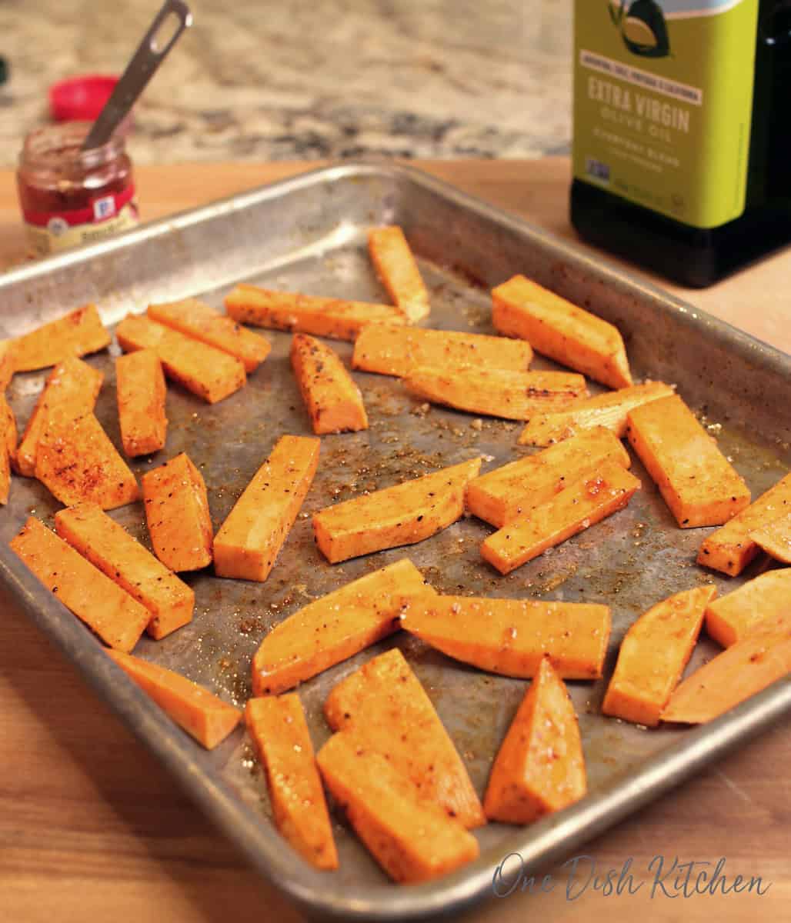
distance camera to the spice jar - 0.918 meters
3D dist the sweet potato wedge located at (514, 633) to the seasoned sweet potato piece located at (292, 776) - 0.103 meters
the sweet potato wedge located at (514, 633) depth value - 0.692 meters
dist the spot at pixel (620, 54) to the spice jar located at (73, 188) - 0.276 meters
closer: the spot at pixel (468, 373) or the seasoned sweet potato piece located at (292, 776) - The seasoned sweet potato piece located at (292, 776)
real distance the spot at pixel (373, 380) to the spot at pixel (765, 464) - 0.188 meters
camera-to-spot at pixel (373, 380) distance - 0.868 meters
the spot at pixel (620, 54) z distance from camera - 0.886 meters
